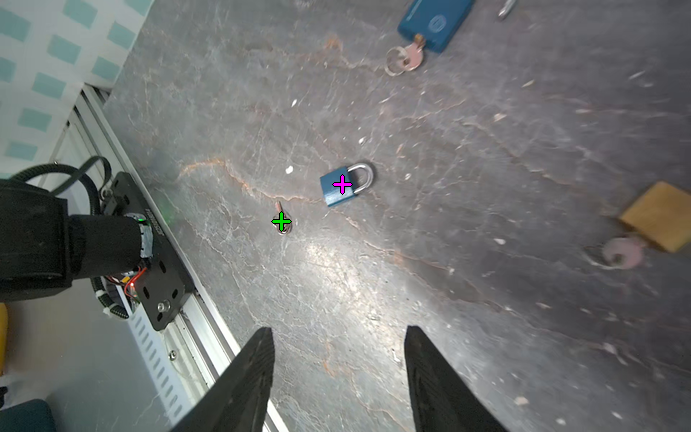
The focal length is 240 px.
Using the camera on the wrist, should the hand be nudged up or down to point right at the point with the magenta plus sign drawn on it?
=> Up.
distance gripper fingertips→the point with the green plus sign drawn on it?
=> 14.4 centimetres.
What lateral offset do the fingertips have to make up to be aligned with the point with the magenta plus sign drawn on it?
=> 0.4 centimetres to the right.
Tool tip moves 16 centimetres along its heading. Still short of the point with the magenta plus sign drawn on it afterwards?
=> No.
